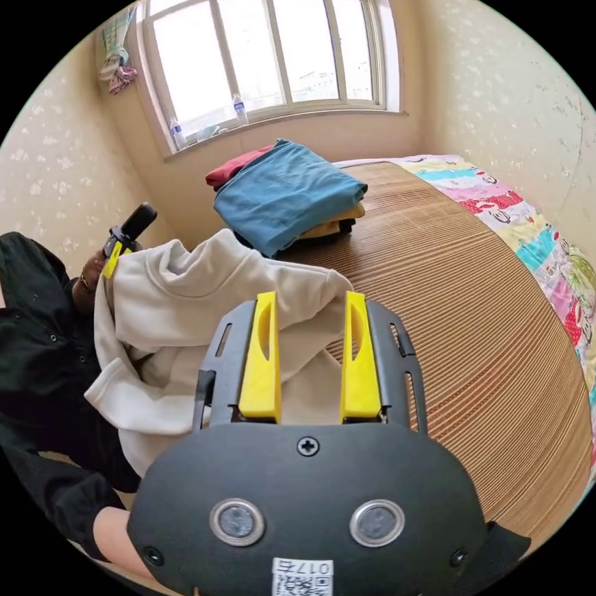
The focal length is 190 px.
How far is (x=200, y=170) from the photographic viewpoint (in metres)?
1.11

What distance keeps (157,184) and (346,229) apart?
147.1cm

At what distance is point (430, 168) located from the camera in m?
0.80

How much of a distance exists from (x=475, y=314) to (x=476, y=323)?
23mm

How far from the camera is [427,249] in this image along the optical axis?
450 millimetres

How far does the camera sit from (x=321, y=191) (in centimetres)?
36.7

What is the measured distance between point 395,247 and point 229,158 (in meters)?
1.30

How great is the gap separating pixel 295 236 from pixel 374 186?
0.60 meters

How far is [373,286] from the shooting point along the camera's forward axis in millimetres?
409

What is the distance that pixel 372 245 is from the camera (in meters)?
0.49

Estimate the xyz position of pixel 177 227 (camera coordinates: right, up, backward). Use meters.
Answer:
(-1.002, 0.584, -1.360)

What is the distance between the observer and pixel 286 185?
0.38 meters

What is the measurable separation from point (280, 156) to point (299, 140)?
1.02 meters

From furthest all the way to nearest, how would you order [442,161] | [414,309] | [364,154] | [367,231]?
1. [364,154]
2. [442,161]
3. [367,231]
4. [414,309]

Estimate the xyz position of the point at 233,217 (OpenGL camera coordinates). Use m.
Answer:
(-0.145, 0.177, -0.392)

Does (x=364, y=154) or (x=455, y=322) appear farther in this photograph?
(x=364, y=154)

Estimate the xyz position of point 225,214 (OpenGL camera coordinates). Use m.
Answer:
(-0.172, 0.196, -0.409)

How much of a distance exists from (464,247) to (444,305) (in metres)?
0.26

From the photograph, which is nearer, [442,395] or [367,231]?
[442,395]

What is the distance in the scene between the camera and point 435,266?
412mm

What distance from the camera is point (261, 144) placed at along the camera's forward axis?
43.00 inches

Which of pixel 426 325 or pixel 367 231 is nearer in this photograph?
pixel 426 325

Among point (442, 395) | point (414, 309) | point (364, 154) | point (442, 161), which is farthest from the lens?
point (364, 154)
